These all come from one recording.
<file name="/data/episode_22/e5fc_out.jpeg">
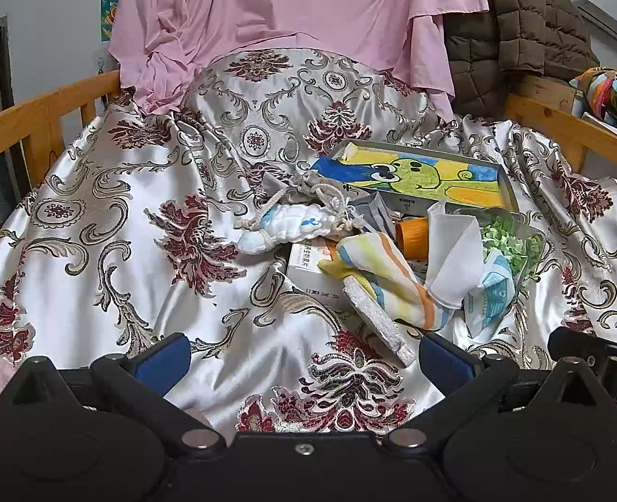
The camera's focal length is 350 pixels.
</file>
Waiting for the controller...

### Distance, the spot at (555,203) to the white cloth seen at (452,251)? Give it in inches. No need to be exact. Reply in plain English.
The distance of the spot at (555,203) from the white cloth seen at (452,251) is about 14 inches.

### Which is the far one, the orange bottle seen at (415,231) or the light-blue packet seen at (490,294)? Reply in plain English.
When the orange bottle seen at (415,231) and the light-blue packet seen at (490,294) are compared by camera distance, the farther is the orange bottle.

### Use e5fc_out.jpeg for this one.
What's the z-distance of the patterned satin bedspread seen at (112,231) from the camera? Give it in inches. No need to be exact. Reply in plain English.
The picture puts the patterned satin bedspread seen at (112,231) at a depth of 12 inches.

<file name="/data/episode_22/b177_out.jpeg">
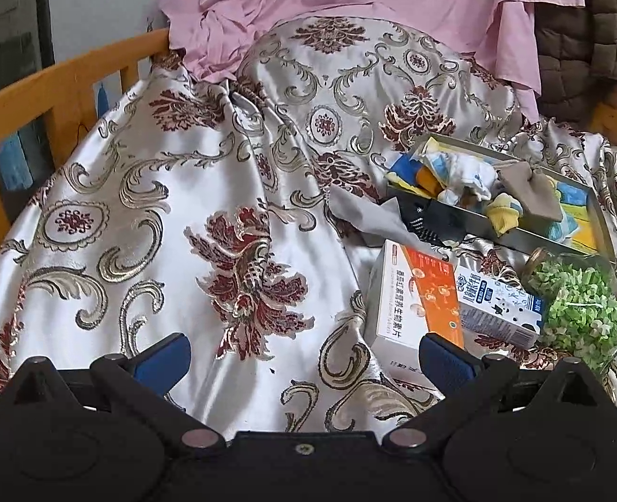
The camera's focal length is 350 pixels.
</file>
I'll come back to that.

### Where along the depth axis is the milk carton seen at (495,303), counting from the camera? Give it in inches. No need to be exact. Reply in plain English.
Along the camera's viewing axis, the milk carton seen at (495,303) is 13 inches out.

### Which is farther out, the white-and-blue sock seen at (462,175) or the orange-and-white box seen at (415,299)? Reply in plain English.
In this photo, of the white-and-blue sock seen at (462,175) and the orange-and-white box seen at (415,299), the more distant one is the white-and-blue sock.

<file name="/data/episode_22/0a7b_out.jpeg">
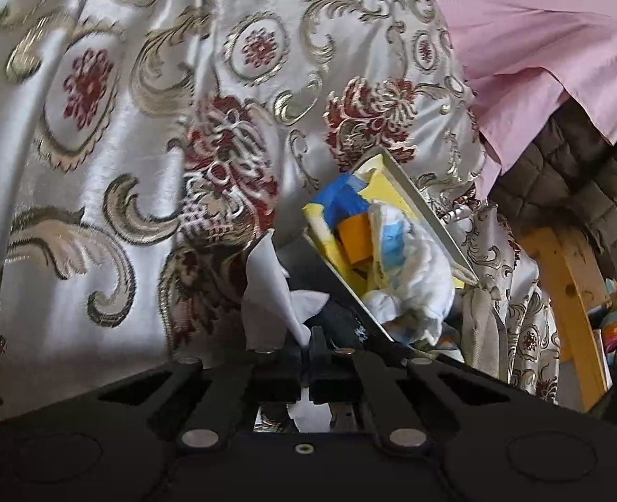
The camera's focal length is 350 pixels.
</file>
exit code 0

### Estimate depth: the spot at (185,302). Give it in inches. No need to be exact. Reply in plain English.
Seen from the camera, the spot at (185,302) lies at a depth of 7 inches.

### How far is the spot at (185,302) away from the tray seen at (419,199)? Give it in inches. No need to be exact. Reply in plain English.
Between the spot at (185,302) and the tray seen at (419,199), the distance is 15 inches.

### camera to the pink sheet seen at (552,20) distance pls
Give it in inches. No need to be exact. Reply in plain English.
The pink sheet seen at (552,20) is at a depth of 24 inches.

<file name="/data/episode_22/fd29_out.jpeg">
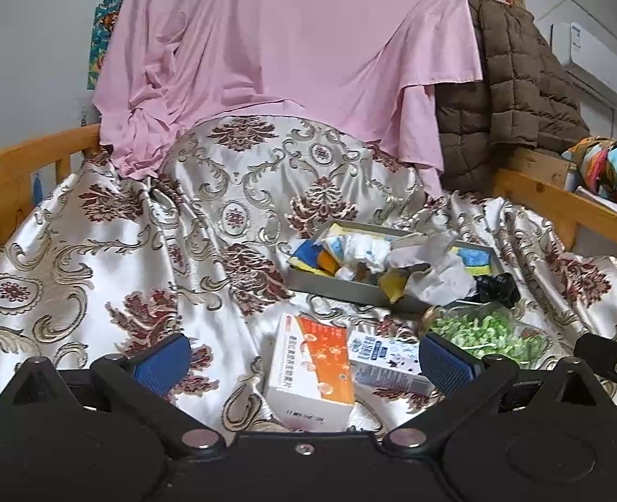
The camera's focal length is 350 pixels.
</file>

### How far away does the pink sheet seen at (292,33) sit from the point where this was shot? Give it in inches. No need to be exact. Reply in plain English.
The pink sheet seen at (292,33) has a depth from the camera of 40 inches.

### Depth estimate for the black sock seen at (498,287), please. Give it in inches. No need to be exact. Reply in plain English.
The range from the camera to the black sock seen at (498,287) is 18 inches.

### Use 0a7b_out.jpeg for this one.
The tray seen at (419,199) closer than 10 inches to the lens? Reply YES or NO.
NO.

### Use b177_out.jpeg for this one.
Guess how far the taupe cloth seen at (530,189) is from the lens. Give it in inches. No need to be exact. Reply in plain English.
The distance between the lens and the taupe cloth seen at (530,189) is 16 inches.

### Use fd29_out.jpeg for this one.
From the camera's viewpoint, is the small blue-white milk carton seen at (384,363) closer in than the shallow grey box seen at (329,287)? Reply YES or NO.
YES.

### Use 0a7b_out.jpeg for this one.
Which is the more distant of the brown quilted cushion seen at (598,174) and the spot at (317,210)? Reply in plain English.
When the brown quilted cushion seen at (598,174) and the spot at (317,210) are compared by camera distance, the farther is the brown quilted cushion seen at (598,174).

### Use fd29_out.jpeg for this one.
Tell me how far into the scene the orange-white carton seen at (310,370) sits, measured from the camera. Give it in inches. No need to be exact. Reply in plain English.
From where the picture was taken, the orange-white carton seen at (310,370) is about 12 inches away.

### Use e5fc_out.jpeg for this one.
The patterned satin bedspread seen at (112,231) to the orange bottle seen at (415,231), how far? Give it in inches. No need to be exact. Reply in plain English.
The real-world distance between the patterned satin bedspread seen at (112,231) and the orange bottle seen at (415,231) is approximately 13 inches.

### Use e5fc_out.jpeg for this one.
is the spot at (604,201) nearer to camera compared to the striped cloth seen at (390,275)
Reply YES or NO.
NO.

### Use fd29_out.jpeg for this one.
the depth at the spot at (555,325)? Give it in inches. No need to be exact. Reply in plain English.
The z-distance from the camera to the spot at (555,325) is 18 inches.

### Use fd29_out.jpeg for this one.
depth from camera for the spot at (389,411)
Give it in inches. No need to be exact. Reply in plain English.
Measured from the camera, the spot at (389,411) is 13 inches away.

